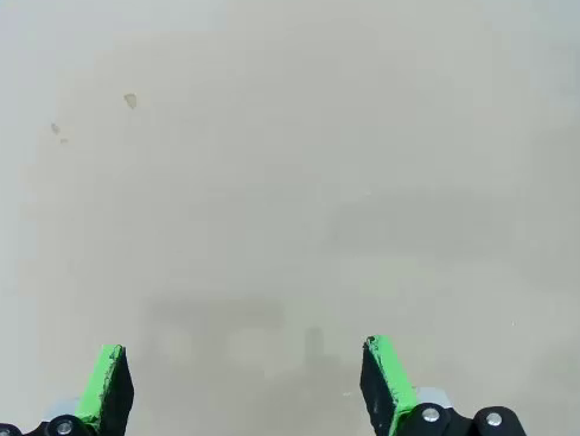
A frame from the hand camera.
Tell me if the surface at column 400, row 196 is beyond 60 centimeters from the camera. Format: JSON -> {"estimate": false}
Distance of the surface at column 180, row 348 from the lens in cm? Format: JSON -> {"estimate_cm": 24.2}
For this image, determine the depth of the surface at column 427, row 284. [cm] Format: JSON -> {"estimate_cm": 24.6}
